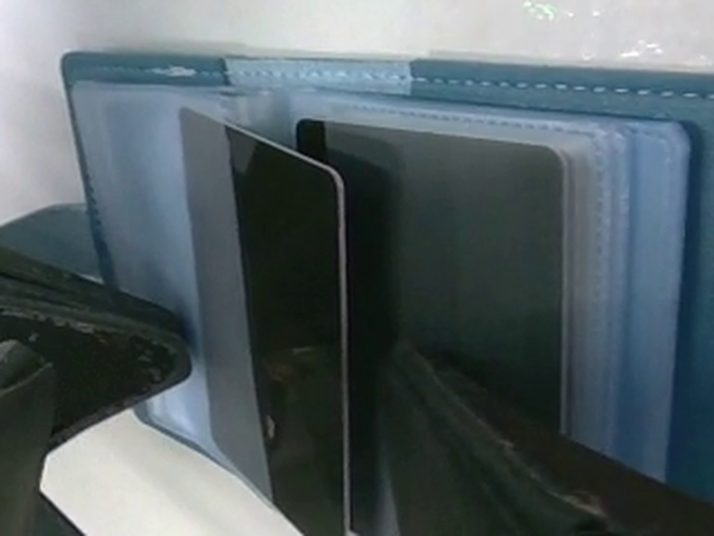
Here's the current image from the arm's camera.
Input: Find the distance between the black card at pixel [288, 208] and the camera.
A. 6.2 inches
B. 3.9 inches
C. 2.4 inches
Output: A
Input: For alignment with the black card at pixel [288, 208], is a left correction of the hand required?
A. Yes
B. No
Output: B
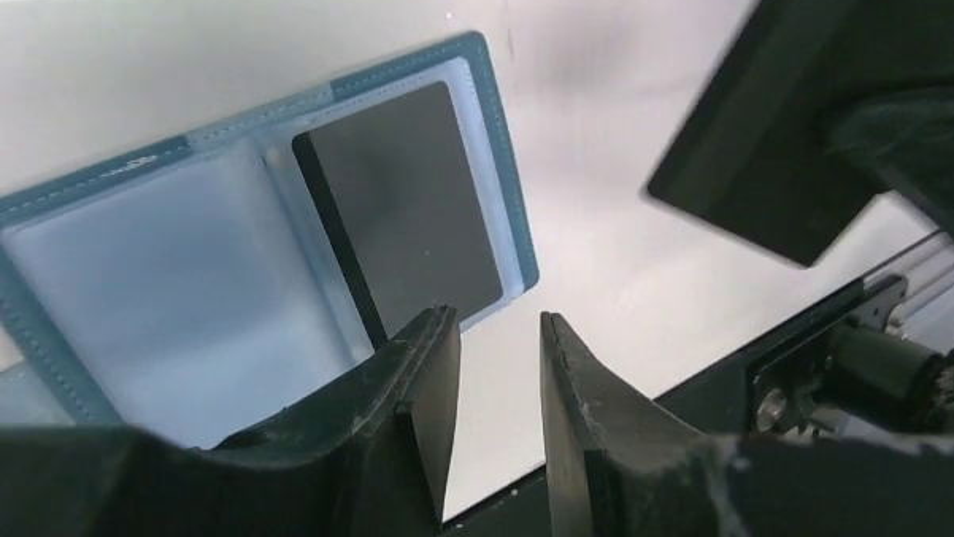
Input: Find the distance between the card holder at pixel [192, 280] and the camera.
A. 11.6 inches
B. 6.9 inches
C. 19.5 inches
Output: B
Input: For alignment with the card holder, is a left correction of the hand required?
A. Yes
B. No
Output: A
